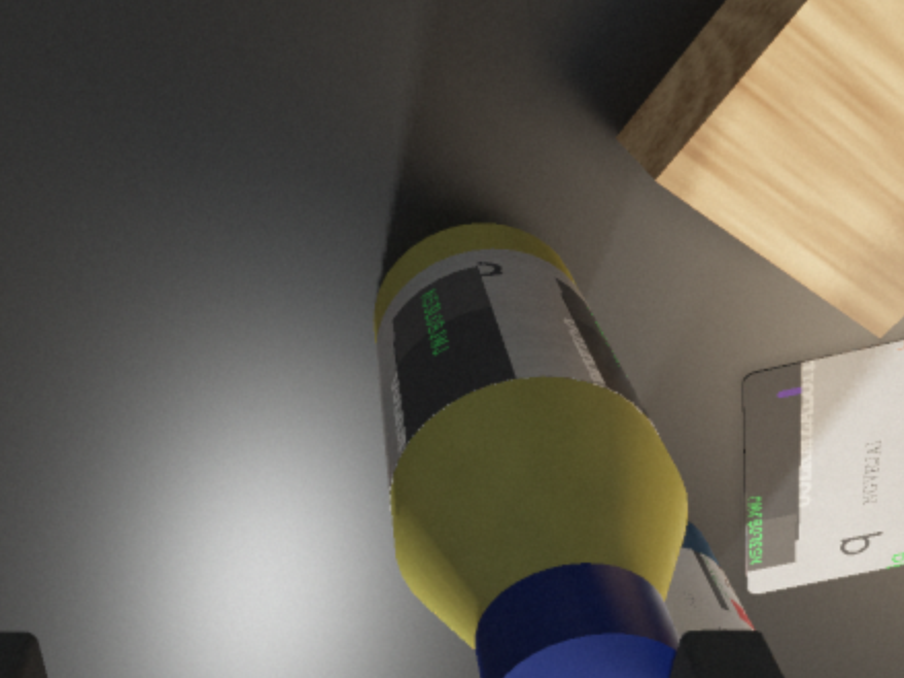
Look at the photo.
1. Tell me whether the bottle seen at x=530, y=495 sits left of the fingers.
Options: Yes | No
No
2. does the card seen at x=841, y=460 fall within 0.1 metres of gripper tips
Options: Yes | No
No
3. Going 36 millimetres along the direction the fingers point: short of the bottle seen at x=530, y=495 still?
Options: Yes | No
No
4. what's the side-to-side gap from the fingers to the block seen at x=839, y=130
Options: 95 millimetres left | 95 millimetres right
95 millimetres right
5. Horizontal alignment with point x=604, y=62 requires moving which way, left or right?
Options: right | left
right
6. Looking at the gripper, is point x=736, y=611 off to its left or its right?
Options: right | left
right
